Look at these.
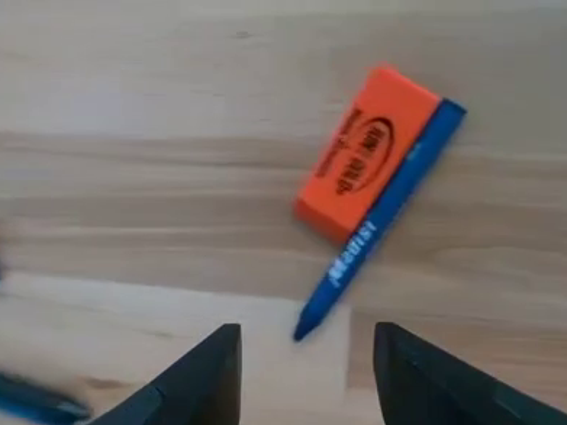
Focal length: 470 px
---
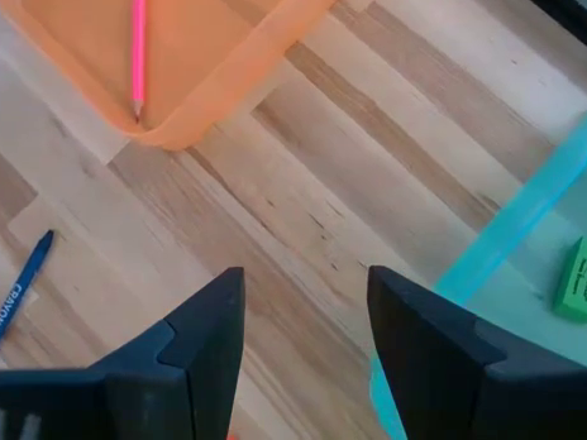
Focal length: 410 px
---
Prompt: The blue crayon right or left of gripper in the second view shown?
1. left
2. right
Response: 1. left

